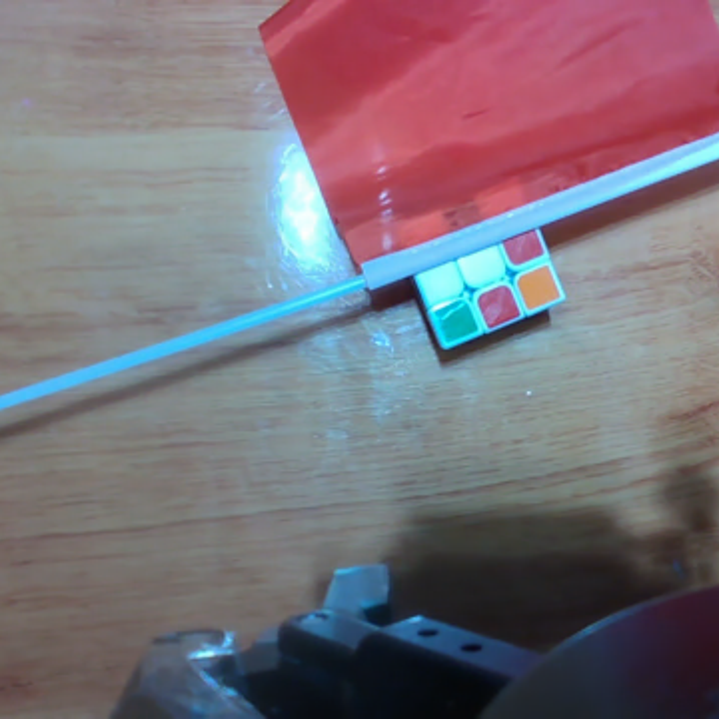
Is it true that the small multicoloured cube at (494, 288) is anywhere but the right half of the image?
no
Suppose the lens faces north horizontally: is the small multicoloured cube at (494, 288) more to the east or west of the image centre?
east
